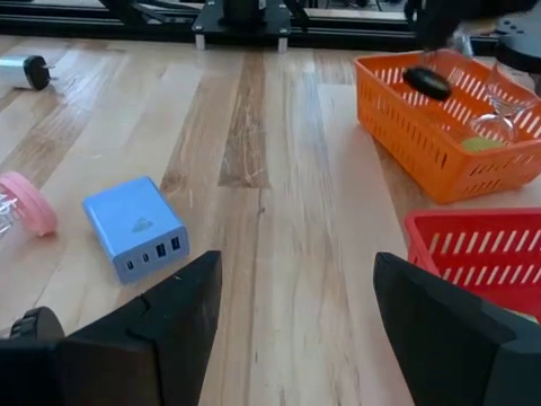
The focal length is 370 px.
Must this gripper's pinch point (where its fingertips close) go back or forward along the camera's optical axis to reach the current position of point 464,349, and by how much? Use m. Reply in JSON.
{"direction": "back", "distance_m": 0.044}

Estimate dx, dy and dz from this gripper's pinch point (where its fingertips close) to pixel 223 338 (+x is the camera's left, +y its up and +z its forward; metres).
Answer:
(0.033, -0.052, 0.081)

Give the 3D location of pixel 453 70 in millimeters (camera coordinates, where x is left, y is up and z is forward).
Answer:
(-175, 126, 350)

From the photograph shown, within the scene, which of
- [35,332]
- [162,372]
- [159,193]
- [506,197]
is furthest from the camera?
[506,197]

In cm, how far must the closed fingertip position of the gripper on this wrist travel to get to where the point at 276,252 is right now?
12.6

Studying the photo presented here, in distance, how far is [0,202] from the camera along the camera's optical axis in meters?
0.206

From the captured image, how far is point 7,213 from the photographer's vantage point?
206 millimetres

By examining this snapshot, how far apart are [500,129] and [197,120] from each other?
0.829 feet

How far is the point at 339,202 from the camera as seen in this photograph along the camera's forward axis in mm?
270

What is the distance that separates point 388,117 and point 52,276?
264mm

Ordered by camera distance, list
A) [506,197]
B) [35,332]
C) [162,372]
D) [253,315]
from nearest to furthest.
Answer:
[162,372]
[35,332]
[253,315]
[506,197]

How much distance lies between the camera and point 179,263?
0.738 ft

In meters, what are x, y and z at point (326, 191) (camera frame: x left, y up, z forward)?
(-0.042, 0.009, 0.279)

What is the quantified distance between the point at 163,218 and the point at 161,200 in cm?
1.6

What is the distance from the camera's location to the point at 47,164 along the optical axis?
11.39 inches

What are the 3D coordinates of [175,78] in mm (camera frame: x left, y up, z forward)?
(107, 140, 410)

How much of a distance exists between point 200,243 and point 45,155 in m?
0.167

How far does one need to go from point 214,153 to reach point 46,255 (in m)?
0.146

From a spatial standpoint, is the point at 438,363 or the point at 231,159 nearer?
the point at 438,363

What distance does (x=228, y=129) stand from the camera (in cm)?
33.8

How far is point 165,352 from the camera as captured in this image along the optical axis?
0.205ft

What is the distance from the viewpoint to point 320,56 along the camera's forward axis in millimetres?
468

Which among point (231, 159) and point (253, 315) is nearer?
point (253, 315)

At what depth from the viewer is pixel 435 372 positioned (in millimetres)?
75

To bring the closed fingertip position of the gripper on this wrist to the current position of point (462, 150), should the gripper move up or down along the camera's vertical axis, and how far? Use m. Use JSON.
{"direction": "up", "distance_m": 0.052}

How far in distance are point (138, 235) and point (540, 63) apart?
0.263 meters

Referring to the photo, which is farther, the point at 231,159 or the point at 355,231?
the point at 231,159
